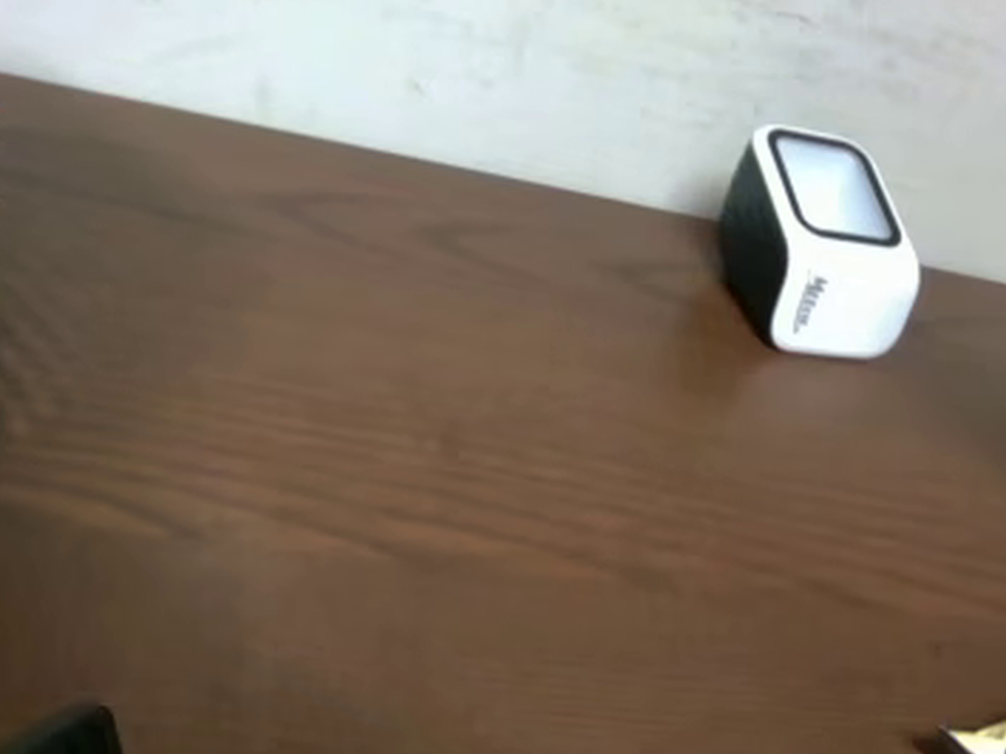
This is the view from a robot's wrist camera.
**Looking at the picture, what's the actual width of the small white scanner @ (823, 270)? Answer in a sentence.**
The small white scanner @ (823, 270) is roughly 113 mm across.

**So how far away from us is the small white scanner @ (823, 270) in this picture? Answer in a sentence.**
The estimated depth of the small white scanner @ (823, 270) from the camera is 484 mm.

